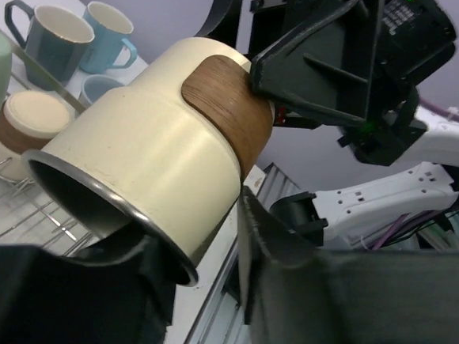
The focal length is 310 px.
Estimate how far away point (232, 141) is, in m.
0.13
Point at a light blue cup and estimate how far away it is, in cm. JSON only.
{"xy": [111, 25], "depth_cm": 56.6}
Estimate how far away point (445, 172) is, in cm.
43.5
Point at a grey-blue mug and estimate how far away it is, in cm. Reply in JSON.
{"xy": [57, 41], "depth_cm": 43.0}
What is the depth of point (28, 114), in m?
0.32
